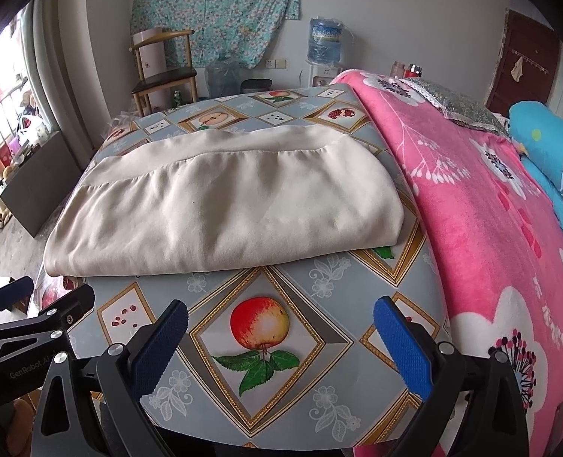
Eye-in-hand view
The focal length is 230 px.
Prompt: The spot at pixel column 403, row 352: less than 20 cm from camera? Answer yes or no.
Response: yes

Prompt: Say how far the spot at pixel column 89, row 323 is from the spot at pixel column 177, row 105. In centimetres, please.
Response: 189.3 cm

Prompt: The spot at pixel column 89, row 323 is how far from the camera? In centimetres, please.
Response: 18.1 cm

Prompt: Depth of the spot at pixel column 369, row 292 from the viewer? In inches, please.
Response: 8.7 in

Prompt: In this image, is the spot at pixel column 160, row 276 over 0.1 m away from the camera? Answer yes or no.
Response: yes

